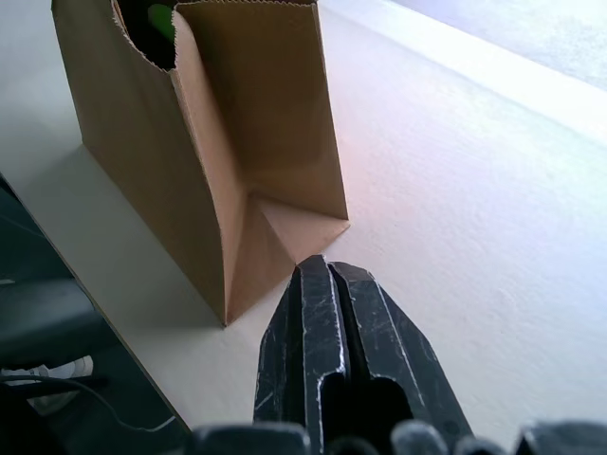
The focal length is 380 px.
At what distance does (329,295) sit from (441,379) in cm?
2.4

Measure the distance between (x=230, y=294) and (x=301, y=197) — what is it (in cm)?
6.5

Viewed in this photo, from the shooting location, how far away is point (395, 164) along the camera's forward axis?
9.68 inches

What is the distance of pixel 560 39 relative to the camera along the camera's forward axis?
0.309 meters

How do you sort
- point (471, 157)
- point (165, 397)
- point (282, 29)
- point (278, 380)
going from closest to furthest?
point (278, 380), point (282, 29), point (165, 397), point (471, 157)

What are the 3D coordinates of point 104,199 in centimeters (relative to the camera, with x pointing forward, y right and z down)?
(24.7, -12.8, -1.9)

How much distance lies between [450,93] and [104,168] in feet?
0.836

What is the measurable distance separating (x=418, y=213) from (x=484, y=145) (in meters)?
0.079

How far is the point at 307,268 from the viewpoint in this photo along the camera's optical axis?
0.271 feet

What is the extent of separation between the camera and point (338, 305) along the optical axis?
72 millimetres

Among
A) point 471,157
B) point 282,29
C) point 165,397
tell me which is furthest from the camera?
point 471,157

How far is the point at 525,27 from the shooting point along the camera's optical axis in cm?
31.9

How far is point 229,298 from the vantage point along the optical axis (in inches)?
7.62

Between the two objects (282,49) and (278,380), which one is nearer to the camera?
(278,380)

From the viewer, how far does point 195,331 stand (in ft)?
0.631

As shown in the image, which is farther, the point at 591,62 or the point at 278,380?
the point at 591,62

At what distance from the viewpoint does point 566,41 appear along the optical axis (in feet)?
1.008

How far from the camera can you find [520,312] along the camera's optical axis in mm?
188

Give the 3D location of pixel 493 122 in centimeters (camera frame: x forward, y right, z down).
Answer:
(26.6, 14.0, -7.5)

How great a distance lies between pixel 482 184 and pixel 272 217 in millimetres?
134

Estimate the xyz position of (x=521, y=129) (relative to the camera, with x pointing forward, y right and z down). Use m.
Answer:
(0.261, 0.157, -0.069)

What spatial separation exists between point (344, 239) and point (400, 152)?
0.080m

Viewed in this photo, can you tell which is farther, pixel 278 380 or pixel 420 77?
pixel 420 77
